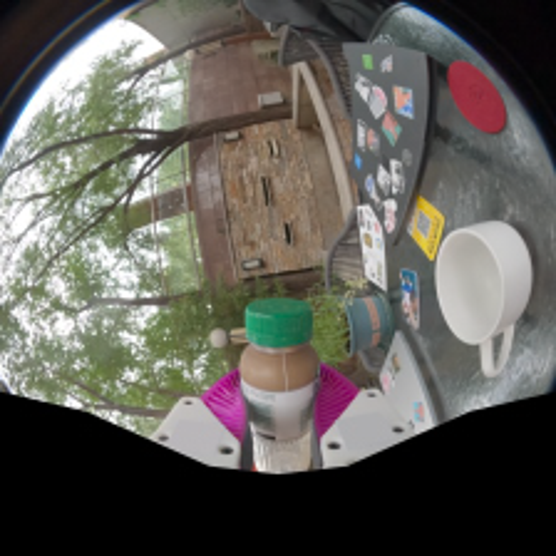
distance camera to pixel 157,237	338 cm
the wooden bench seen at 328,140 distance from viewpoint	152 cm
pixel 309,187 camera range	316 cm
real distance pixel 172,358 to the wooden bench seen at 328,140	357 cm
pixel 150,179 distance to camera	322 cm
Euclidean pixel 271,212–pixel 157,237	206 cm
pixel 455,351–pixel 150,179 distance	443 cm
